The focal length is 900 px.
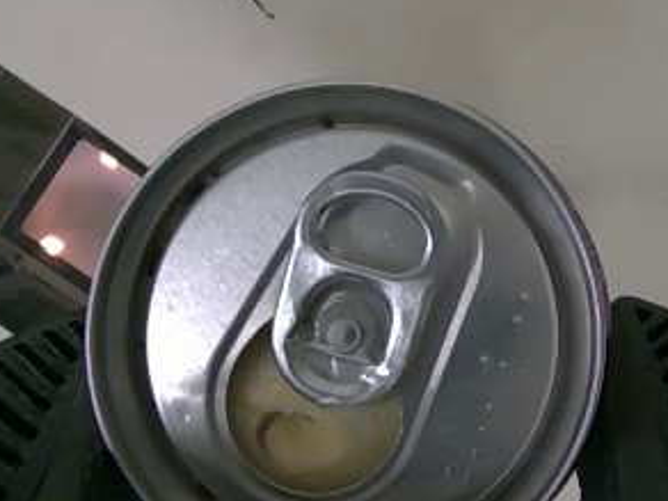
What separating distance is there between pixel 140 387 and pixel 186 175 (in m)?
0.023

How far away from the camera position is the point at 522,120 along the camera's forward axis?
244 mm

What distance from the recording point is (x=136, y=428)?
3.79 inches

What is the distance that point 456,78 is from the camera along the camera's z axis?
0.810 ft

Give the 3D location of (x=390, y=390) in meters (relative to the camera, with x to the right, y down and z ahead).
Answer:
(0.006, 0.015, 0.095)

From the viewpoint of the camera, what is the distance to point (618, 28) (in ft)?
0.793

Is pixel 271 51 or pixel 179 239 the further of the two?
pixel 271 51

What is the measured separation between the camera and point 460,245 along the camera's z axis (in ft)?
0.318

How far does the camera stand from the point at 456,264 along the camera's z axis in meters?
0.096

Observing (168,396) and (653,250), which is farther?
(653,250)

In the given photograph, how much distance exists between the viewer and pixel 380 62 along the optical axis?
9.84 inches

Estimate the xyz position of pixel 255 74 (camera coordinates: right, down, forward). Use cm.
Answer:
(-2.1, -4.9, 25.4)

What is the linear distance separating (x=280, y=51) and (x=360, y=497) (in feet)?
0.592

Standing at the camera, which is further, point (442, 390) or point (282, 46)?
point (282, 46)

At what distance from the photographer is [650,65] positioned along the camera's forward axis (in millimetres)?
240

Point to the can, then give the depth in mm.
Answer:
(495, 406), 95 mm

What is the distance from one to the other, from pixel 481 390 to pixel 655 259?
0.523 ft
